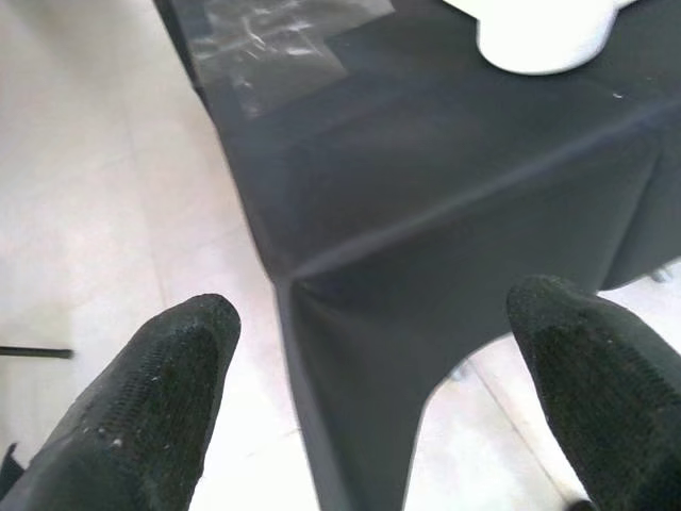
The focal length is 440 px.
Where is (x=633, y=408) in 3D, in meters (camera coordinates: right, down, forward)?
(0.042, 0.022, 0.063)

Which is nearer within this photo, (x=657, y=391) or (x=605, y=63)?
(x=657, y=391)

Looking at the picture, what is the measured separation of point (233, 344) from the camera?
3.83 inches

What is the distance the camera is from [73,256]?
1068mm

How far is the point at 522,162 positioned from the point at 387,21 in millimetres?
158

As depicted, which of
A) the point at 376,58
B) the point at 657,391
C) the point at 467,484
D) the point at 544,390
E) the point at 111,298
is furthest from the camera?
the point at 111,298

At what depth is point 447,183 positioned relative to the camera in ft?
0.73

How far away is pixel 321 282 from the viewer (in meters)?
0.22

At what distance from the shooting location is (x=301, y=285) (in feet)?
0.70

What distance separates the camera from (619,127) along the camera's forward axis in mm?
216

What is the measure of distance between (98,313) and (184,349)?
3.374 feet

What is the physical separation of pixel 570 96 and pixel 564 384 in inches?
8.08

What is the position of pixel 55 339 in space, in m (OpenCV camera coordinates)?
(-0.630, 0.180, 0.938)

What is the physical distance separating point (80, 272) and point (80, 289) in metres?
0.05

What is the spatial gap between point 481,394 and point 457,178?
2.067ft

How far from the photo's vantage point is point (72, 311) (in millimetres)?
973

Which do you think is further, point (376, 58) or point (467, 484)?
point (467, 484)

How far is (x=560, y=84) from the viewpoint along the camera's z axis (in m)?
0.24

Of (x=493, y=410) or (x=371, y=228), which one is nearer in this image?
(x=371, y=228)

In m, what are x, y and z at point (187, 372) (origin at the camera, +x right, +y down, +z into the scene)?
(-0.027, 0.020, 0.075)

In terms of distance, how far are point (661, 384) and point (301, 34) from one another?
0.33m

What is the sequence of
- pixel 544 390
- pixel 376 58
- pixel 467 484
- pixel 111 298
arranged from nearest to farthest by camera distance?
pixel 544 390
pixel 376 58
pixel 467 484
pixel 111 298

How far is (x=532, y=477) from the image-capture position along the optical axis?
0.68 meters
